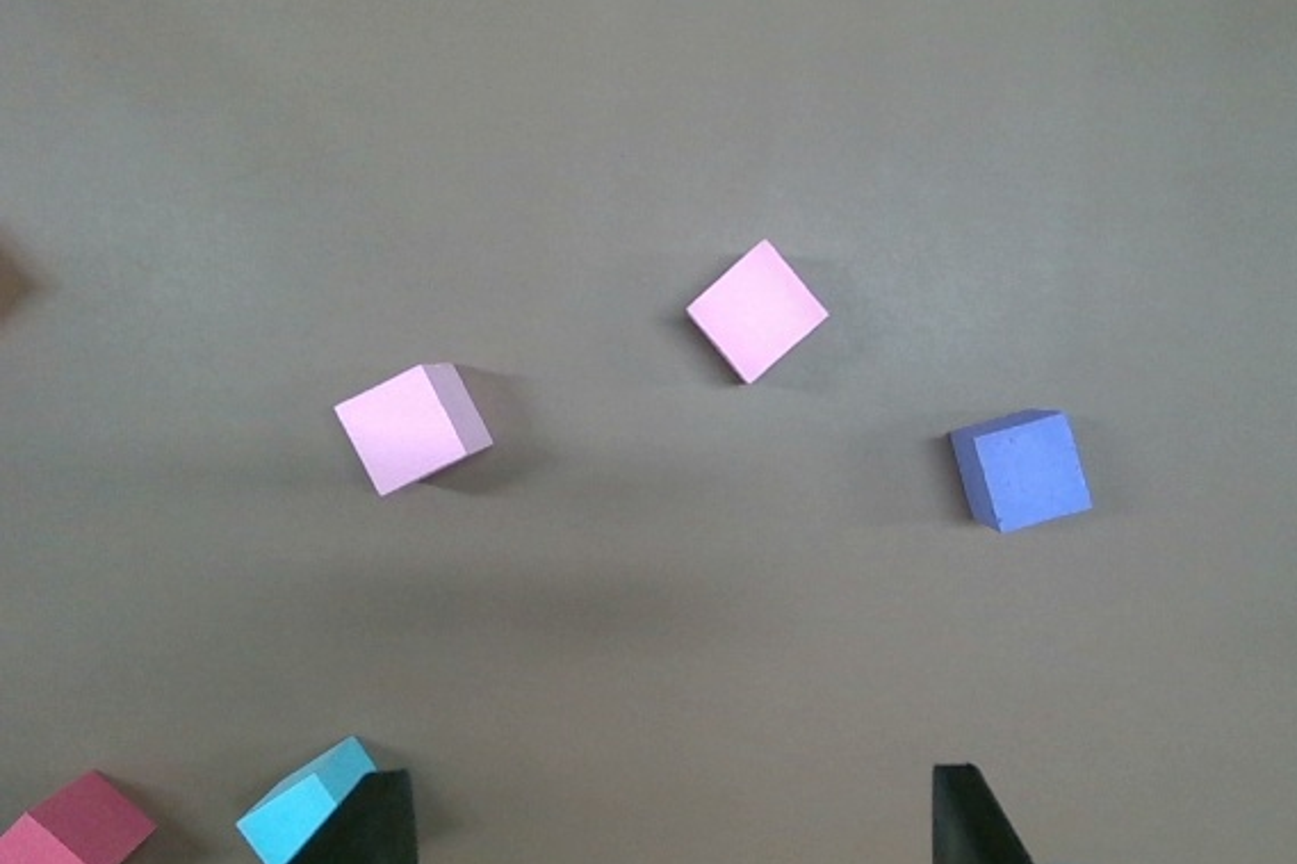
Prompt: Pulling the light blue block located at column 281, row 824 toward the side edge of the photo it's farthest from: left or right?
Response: right

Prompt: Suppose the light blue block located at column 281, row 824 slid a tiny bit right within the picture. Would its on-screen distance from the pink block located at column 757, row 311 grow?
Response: no

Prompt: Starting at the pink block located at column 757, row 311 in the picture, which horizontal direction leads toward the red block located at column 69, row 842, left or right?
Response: left

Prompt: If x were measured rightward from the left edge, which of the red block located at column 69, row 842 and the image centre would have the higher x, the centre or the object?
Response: the centre

